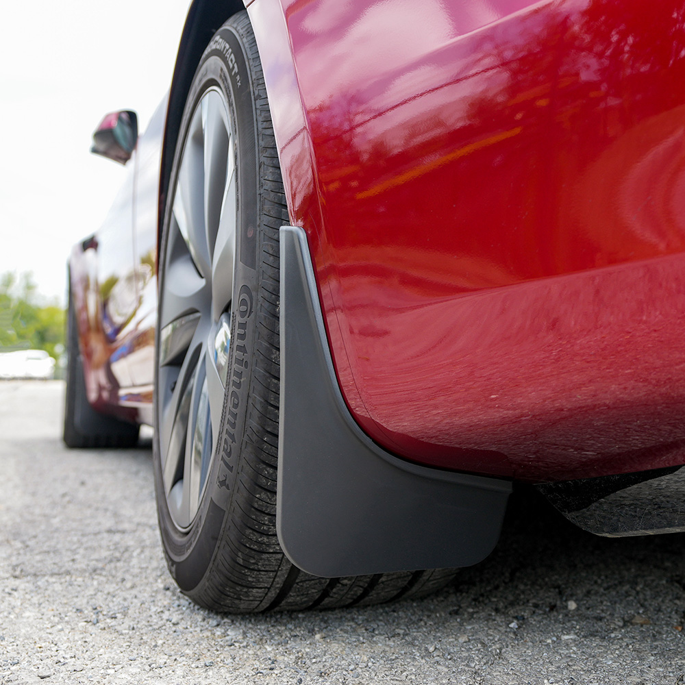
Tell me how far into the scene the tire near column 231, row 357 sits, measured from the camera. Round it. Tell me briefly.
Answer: 1.13 m or so.
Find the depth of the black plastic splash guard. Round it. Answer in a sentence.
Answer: The black plastic splash guard sits about 1.06 m away.
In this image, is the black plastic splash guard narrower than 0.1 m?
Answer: No
